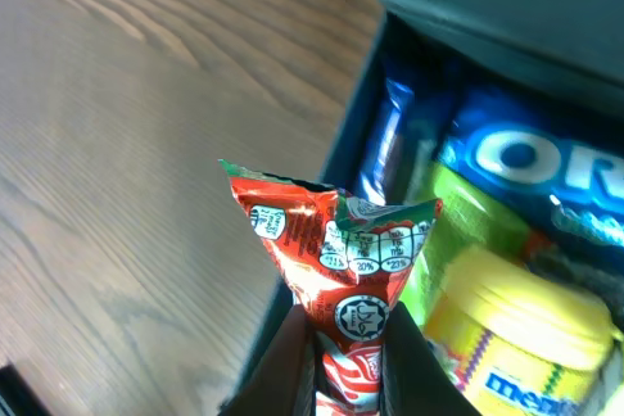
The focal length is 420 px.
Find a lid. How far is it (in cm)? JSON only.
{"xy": [546, 317], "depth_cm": 12.3}
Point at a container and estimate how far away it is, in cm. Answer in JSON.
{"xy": [523, 330], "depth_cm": 12.3}
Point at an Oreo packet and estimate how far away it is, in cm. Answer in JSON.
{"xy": [583, 172], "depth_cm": 14.5}
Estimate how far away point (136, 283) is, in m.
0.33
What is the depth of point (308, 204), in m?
0.08
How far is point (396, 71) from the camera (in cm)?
14.1
